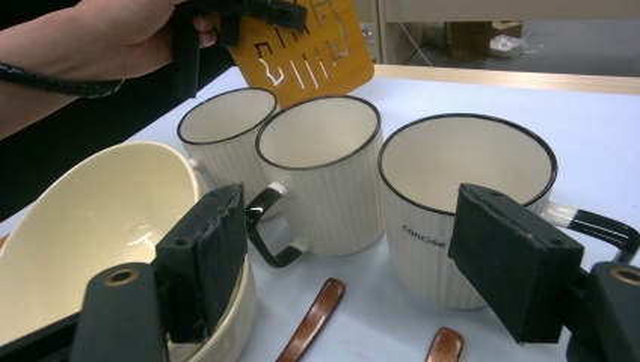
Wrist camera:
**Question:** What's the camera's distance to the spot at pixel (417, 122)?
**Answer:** Somewhere near 8.2 in.

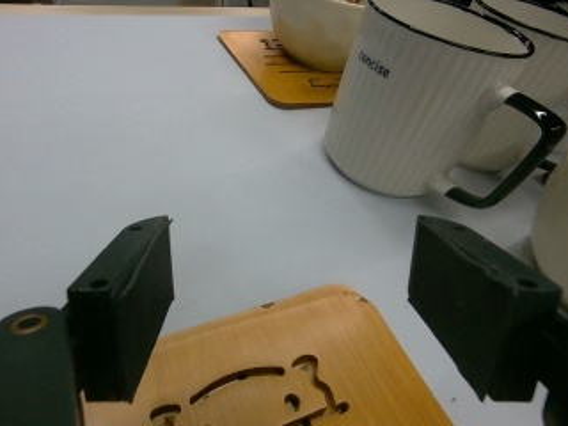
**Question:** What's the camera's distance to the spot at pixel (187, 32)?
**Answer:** Somewhere near 14.3 in.

